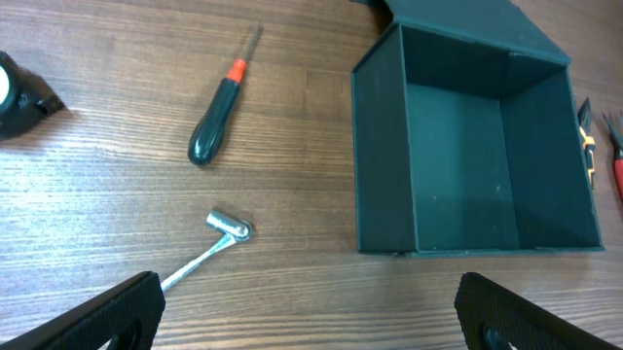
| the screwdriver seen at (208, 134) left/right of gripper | left |
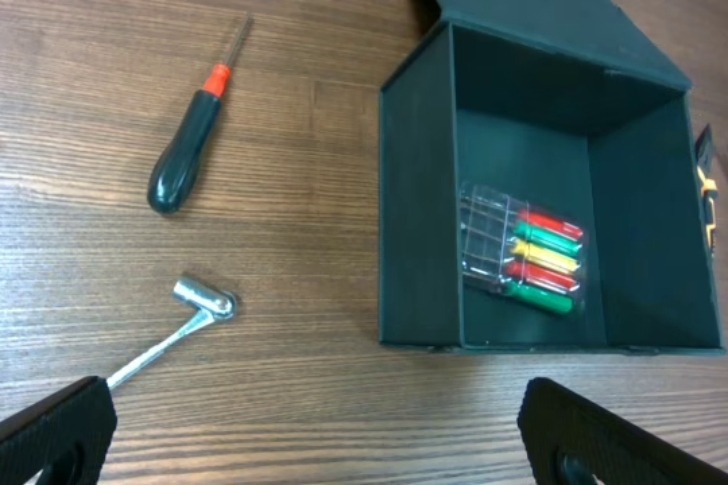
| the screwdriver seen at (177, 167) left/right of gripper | left |
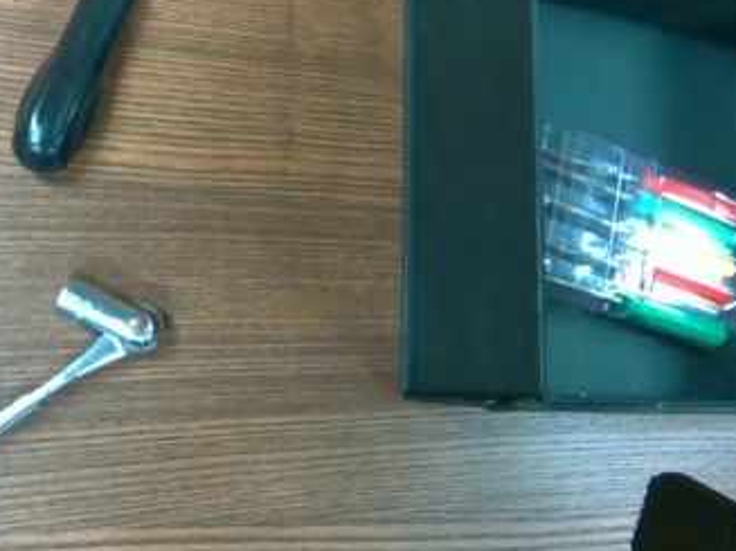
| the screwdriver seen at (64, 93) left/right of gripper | left |
